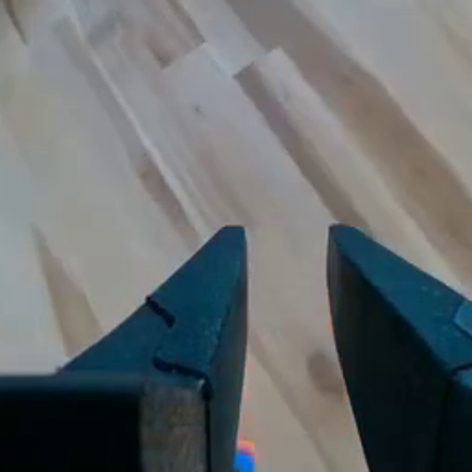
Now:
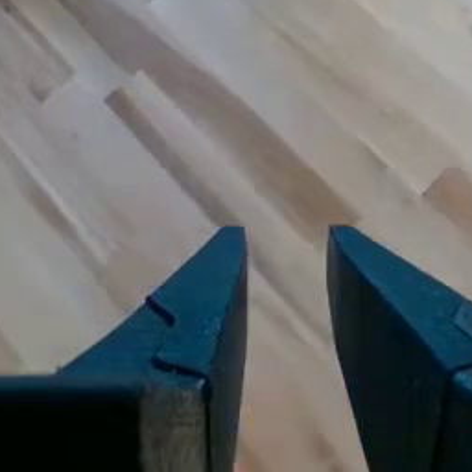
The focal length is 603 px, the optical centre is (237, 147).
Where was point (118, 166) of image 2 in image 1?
[242, 151]
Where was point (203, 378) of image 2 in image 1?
on the gripper
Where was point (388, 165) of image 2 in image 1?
out of view
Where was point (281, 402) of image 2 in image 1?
hidden
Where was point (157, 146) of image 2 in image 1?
[288, 135]
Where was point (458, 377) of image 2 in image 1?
on the gripper
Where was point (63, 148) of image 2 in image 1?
[182, 120]
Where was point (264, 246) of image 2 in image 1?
hidden
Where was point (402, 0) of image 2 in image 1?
out of view
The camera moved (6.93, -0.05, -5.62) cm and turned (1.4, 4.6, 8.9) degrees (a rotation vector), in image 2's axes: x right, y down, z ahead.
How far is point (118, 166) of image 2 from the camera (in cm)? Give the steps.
Match in image 1: (242, 151)
Lens distortion: small
Corrected for the turn = (242, 151) rotated by (-1.4, -4.6, -8.9) degrees = (195, 169)
Shift in x = 195 − 118 = 77 px
Pixels from centre = 195 − 237 = -42 px
Depth = (focal length × move right − pixels from centre × move ahead) / shift = (603 × 6.93 − (-42) × (-5.62)) / 77 = (4178.79 − 236.04) / 77 = 3942.75 / 77 = 51.2 cm
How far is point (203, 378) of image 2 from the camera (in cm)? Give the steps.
Match in image 1: it moves with the camera, so can't triangulate
Depth ≈ 5.8 cm
